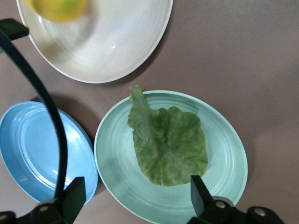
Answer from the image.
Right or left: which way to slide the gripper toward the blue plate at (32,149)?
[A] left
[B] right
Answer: A
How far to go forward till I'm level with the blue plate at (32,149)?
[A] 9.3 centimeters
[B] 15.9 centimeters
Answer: B
